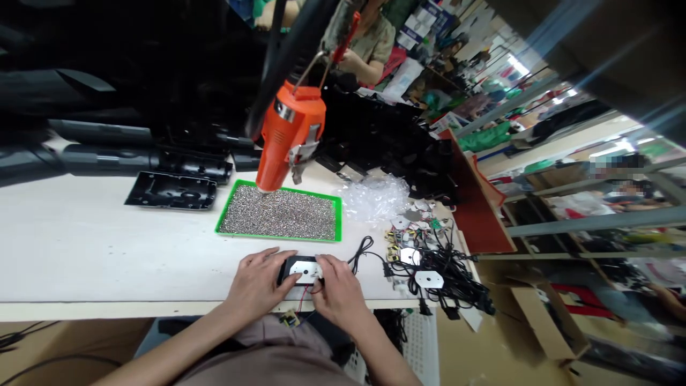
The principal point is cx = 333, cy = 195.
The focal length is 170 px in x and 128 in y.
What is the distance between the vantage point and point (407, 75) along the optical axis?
9.396 feet

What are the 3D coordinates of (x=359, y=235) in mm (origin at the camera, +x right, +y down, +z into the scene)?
(69, 140, 449)

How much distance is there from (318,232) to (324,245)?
0.05m

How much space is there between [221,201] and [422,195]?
0.67 meters

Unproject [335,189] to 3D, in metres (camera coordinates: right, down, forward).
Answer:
(0.007, -0.023, 0.489)

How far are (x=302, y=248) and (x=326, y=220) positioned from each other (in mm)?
96

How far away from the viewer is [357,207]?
45.5cm

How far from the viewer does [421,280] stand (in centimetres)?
42.6

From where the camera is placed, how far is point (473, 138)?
277.2 cm

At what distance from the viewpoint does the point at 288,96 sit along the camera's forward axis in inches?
4.04

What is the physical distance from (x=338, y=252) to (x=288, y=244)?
12.2 centimetres

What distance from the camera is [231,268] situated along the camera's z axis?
30.2 centimetres

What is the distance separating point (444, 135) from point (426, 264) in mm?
870

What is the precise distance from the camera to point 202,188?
1.155 feet

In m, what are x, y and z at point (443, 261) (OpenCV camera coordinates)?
(0.299, 0.237, 0.463)

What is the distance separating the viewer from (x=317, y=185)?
0.50m

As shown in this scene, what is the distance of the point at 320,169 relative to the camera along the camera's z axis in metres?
0.53
